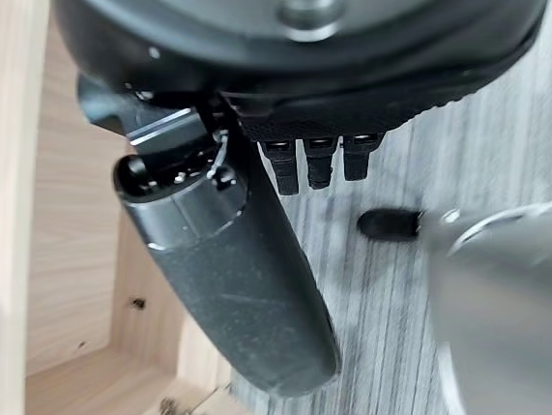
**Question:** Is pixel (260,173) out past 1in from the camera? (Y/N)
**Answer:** Y

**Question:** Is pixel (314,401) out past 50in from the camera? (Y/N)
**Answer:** N

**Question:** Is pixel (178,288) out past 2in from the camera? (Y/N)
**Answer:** Y

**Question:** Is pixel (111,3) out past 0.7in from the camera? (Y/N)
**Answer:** Y

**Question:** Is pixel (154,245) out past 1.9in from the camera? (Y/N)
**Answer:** Y

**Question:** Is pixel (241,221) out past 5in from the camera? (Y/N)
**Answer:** N

